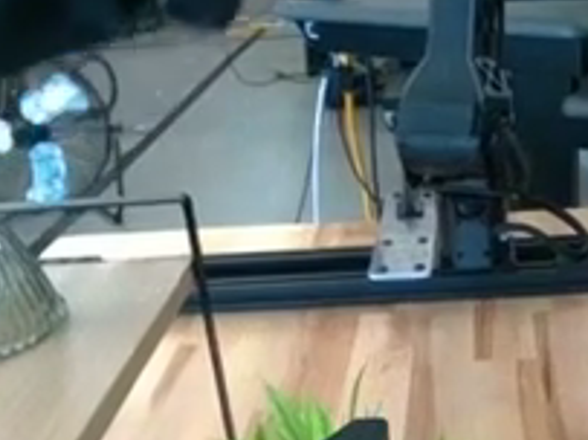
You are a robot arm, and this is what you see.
What's the z-distance of the spot at pixel (241, 206) from the camera? Report lengths in m. Tell me briefly. -> About 3.34 m from the camera.
depth from camera for the spot at pixel (250, 209)
Report lengths in m. Tell me briefly. -> Its depth is about 3.31 m.
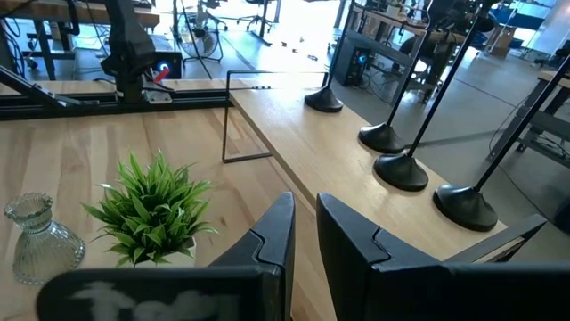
What's the z-distance of the spot at pixel (482, 129) from the camera? Report lengths in m. Tell me briefly. -> About 3.20 m from the camera.
depth from camera for the spot at pixel (168, 183)
Report lengths in m. Tell me briefly. -> Its depth is about 0.29 m.
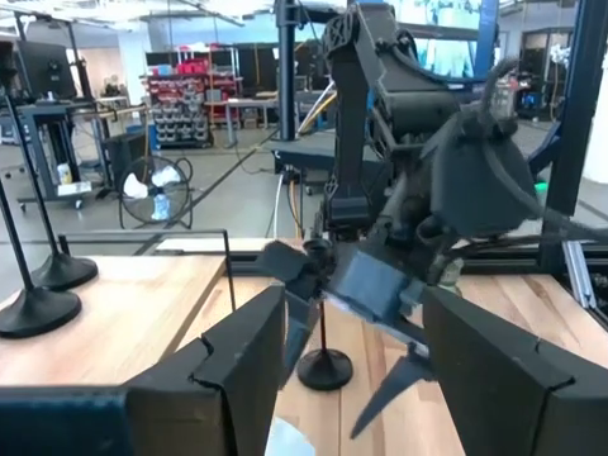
What's the z-distance of the spot at pixel (60, 81) from the camera? Report lengths in m. Tell me briefly. -> About 3.69 m from the camera.
depth from camera for the spot at pixel (84, 167)
Report lengths in m. Tell me briefly. -> Its depth is about 4.09 m.
